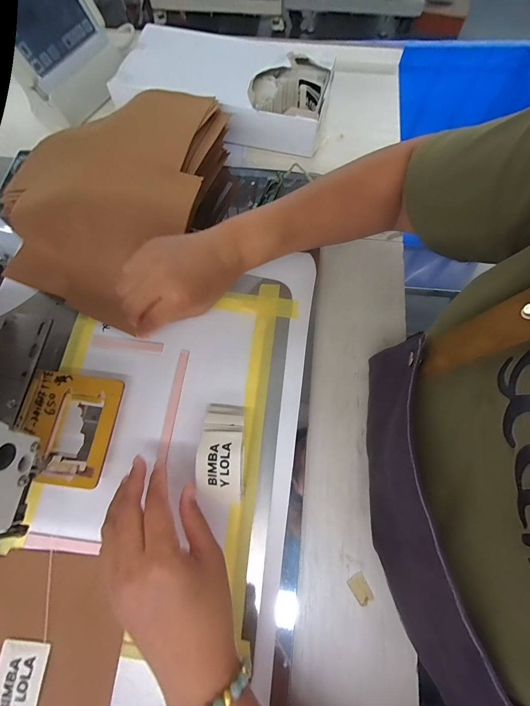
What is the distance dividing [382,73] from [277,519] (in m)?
0.71

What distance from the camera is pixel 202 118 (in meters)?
0.37

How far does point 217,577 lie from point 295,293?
28.6 cm

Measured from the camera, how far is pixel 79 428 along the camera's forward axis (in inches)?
12.28

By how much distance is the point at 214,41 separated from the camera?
47.4cm

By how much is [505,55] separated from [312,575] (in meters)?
0.98

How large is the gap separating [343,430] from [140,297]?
0.834ft

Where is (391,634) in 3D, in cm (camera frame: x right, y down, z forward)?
(11.6, 25.8, 26.9)

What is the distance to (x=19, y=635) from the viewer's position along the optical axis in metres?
0.26

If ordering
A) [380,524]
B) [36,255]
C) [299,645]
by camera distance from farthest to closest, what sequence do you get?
1. [36,255]
2. [299,645]
3. [380,524]

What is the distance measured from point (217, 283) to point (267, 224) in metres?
0.08

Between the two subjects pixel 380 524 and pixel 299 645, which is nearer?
pixel 380 524

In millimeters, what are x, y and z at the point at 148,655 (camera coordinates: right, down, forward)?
(-80, 209, 203)

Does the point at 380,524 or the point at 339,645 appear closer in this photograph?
the point at 380,524

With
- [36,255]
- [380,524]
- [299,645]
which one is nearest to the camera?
[380,524]

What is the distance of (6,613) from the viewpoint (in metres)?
0.26

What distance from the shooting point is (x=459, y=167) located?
0.24 metres

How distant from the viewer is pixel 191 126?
366mm

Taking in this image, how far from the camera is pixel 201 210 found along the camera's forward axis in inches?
15.81

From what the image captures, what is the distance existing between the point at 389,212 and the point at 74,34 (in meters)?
0.54

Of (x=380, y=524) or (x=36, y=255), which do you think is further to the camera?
(x=36, y=255)

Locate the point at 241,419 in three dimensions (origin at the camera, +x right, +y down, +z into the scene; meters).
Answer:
(-0.023, 0.066, 0.292)

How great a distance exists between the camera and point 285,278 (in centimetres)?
36.6
